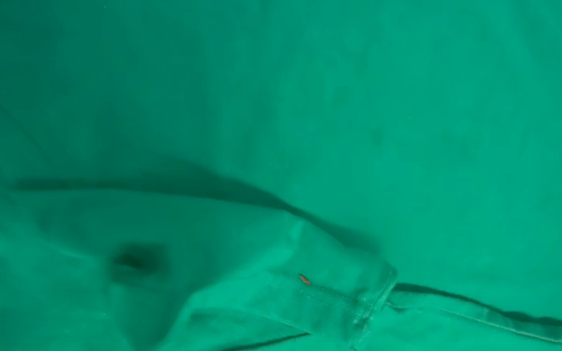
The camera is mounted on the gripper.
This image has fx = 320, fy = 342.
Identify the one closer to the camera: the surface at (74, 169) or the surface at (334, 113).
surface at (74, 169)
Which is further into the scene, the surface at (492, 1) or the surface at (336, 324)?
surface at (492, 1)
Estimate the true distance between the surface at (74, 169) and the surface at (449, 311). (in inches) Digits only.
8
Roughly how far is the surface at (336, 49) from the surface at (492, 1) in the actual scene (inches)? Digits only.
4
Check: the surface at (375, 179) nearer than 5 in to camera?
no
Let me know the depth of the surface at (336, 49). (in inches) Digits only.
7
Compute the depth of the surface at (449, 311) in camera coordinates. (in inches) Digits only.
7
